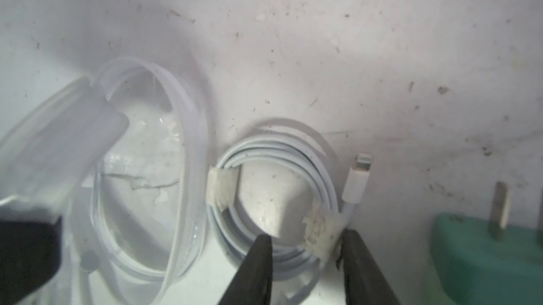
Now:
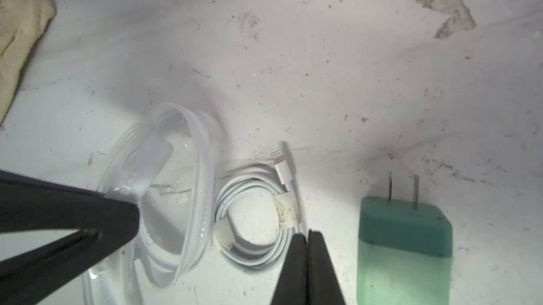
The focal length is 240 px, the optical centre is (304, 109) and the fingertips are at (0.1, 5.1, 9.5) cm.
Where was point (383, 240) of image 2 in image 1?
out of view
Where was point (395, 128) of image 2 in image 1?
[498, 104]
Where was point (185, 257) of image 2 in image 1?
[172, 271]
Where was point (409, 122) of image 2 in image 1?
[526, 96]
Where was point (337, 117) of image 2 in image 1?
[396, 85]
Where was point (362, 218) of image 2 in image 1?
[444, 254]
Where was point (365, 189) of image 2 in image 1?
[438, 200]
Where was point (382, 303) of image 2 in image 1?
out of view
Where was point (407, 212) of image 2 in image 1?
[537, 257]
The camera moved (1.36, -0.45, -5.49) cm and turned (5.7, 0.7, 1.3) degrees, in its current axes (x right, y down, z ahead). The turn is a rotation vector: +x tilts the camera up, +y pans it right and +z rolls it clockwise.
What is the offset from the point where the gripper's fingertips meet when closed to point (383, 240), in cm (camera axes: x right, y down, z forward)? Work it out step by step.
In image 1: out of view, so can't triangulate
Depth by eye ≈ 11.2 cm
Right of the camera ≈ 3.7 cm
Down from the camera ≈ 5.7 cm
From the fingertips = (right, down, depth) − fingertips = (3.7, 5.7, 11.2) − (0.1, 5.1, 9.5) = (3.6, 0.6, 1.7) cm
Between the fingers? maybe
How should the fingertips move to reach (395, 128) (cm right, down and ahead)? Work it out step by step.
In image 1: (498, 104)
Lens distortion: small
With the camera's turn undone = (498, 104) rotated by (-5.7, -0.7, -1.3) degrees = (494, 124)
Parallax in x = 494 − 395 = 99 px
Pixels from centre = 494 − 304 = 190 px
Depth = (focal length × move right − pixels from centre × move ahead) ÷ parallax = (240 × 1.36 − 190 × (-5.49)) ÷ 99 = (326.4 − (-1043.1)) ÷ 99 = 1369.5 ÷ 99 = 13.8 cm
Right of the camera = (x − centre x) × depth ÷ focal length = (395 − 304) × 13.8 ÷ 240 = 5.2 cm
Down from the camera = (y − centre y) × depth ÷ focal length = (128 − 109) × 13.8 ÷ 240 = 1.1 cm
From the fingertips = (right, down, depth) − fingertips = (5.2, 1.1, 13.8) − (0.1, 5.1, 9.5) = (5.1, -4.0, 4.3) cm
Between the fingers? no
